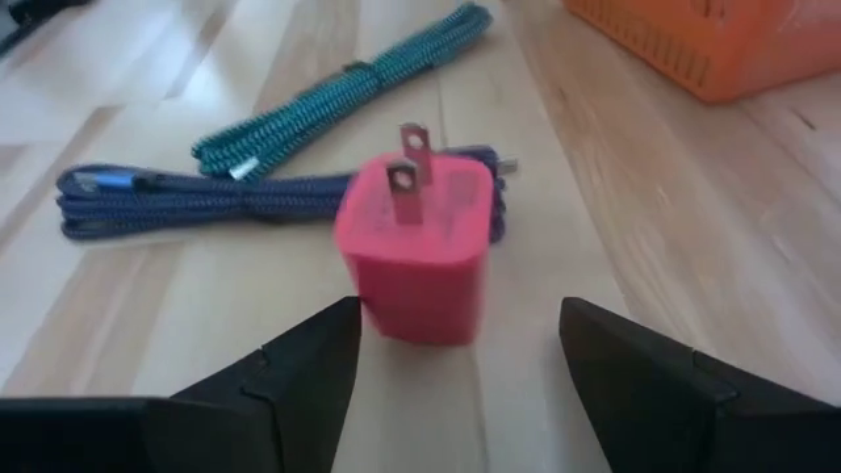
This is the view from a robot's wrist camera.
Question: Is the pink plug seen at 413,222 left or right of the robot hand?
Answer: Left

